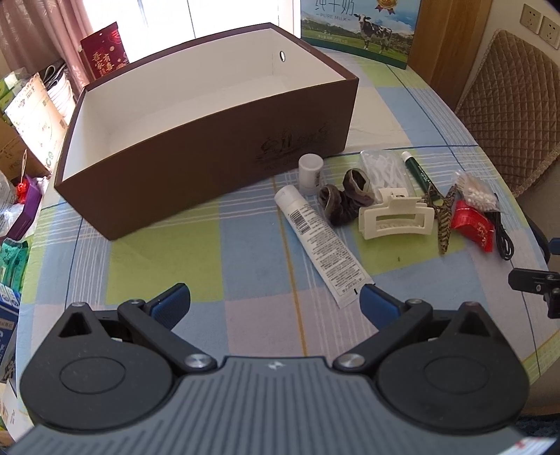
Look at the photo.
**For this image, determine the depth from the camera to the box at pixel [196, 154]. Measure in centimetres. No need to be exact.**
25 centimetres

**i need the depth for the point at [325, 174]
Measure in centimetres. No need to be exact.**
33 centimetres

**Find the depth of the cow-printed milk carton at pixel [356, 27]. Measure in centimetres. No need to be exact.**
46 centimetres

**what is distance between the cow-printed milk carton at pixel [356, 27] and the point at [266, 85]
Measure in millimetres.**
281 millimetres

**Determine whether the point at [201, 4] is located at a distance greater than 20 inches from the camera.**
yep

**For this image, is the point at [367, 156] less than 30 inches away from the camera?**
yep

